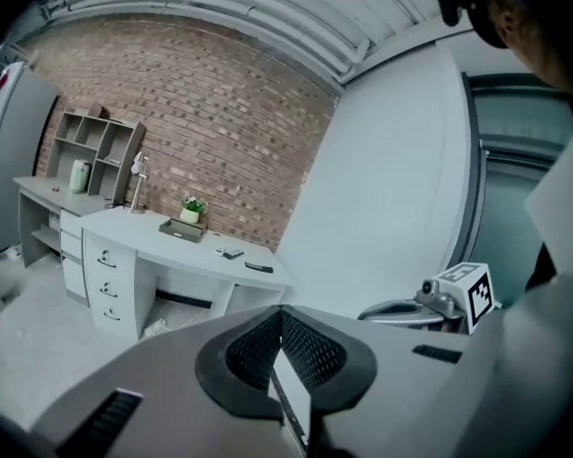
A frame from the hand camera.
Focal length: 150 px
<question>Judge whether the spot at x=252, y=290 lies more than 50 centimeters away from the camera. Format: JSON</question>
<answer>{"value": true}</answer>
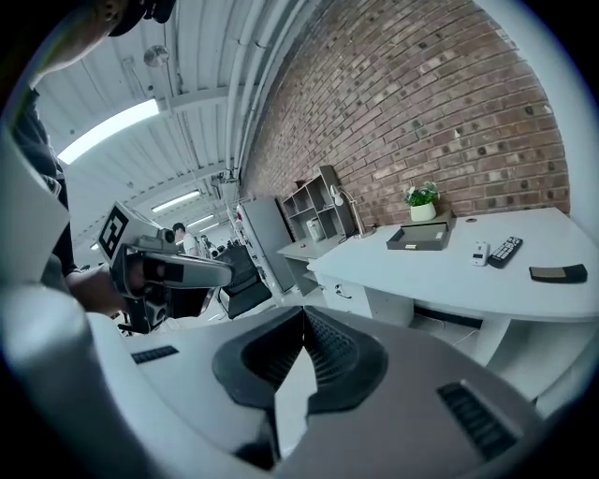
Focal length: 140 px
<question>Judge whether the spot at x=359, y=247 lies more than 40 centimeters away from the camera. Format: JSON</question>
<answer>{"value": true}</answer>
